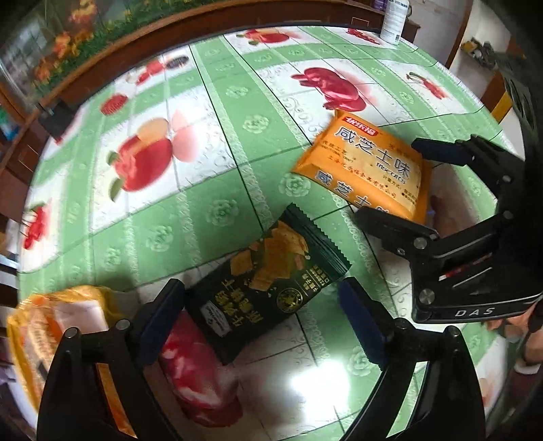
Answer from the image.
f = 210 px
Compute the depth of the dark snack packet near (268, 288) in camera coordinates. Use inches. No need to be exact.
4 inches

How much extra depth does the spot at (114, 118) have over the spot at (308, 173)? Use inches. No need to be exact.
2 inches

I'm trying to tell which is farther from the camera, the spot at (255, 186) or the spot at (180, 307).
The spot at (255, 186)

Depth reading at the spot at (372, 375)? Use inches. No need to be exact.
4 inches

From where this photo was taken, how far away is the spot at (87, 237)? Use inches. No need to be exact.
5 inches

